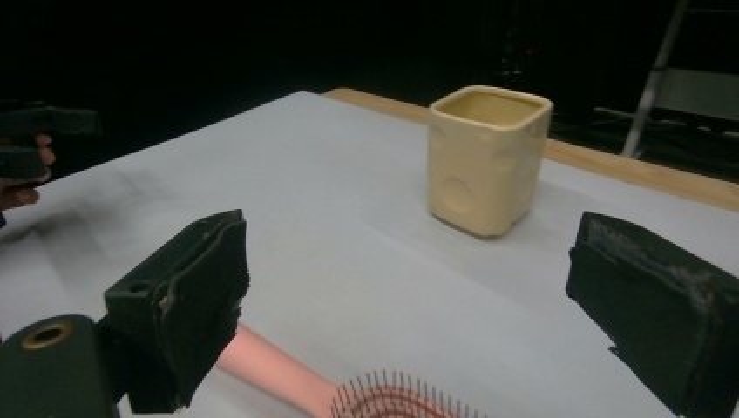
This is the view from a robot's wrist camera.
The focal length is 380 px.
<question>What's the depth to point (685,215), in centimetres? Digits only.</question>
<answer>34.7</answer>
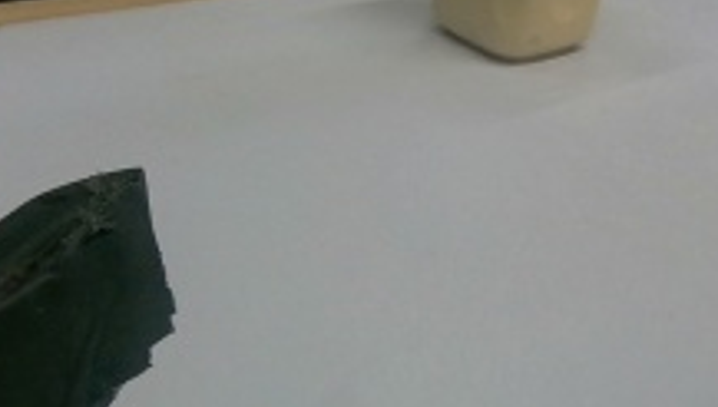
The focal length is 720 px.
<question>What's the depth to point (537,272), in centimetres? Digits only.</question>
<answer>24.7</answer>
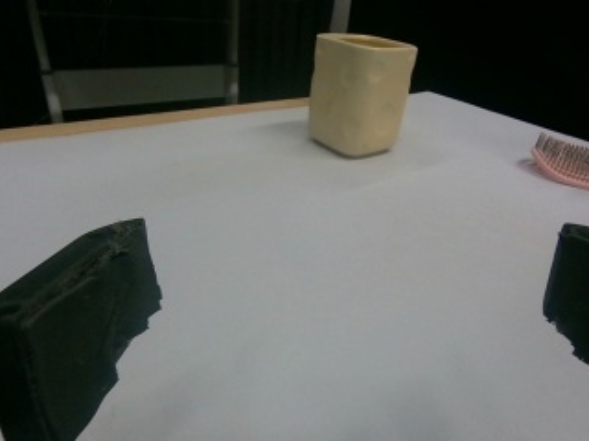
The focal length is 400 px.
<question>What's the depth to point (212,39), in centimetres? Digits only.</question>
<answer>184.9</answer>
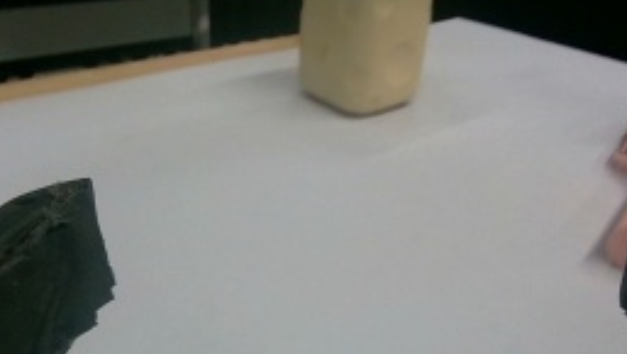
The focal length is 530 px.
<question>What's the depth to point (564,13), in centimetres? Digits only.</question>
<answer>108.7</answer>
